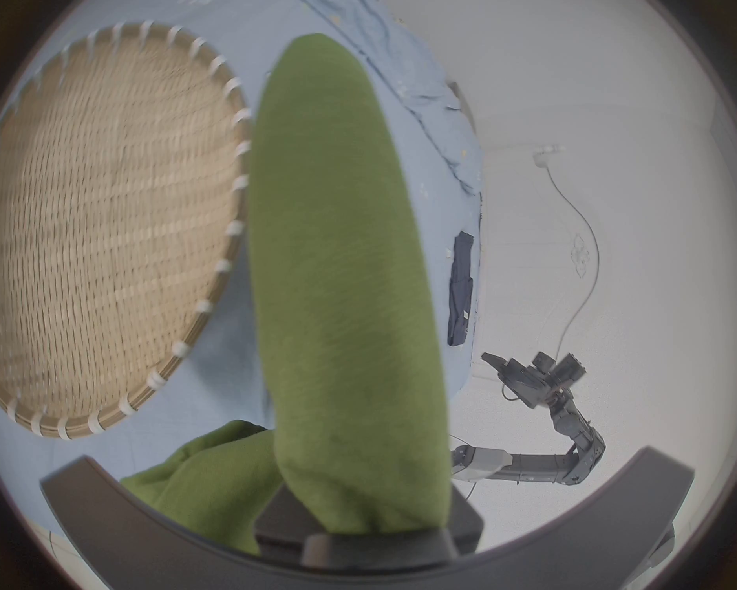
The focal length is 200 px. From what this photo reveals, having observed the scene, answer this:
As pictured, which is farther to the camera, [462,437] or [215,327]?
[462,437]

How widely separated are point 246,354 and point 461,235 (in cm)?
77.2

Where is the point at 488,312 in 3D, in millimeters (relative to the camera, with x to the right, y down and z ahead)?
(652, 97, 1014)

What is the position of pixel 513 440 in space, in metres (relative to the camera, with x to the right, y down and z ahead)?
(0.783, 0.778, 0.803)

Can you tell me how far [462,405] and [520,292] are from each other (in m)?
0.70

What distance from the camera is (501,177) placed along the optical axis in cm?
102.1

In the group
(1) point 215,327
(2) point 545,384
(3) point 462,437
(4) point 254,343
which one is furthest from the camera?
(3) point 462,437

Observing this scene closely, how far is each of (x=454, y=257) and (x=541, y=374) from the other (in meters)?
0.47

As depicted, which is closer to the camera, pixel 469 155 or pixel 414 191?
pixel 414 191

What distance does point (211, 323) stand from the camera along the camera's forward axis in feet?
0.52

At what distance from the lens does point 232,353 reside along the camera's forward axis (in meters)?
0.17

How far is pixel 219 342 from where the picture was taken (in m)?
0.17

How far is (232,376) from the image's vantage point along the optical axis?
17.4 cm

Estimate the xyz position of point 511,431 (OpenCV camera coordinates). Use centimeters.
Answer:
(76.8, 72.9, 82.4)

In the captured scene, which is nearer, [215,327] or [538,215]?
[215,327]

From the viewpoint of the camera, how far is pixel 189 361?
0.468ft

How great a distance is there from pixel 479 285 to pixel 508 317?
9.36 inches

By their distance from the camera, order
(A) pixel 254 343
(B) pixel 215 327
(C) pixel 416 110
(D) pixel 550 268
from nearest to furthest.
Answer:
(B) pixel 215 327 → (A) pixel 254 343 → (C) pixel 416 110 → (D) pixel 550 268

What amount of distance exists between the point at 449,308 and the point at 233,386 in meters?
0.65

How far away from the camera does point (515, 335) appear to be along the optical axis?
90.7 cm

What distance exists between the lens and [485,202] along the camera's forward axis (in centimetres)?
108.5

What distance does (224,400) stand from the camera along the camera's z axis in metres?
0.17

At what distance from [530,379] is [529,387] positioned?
0.053 feet
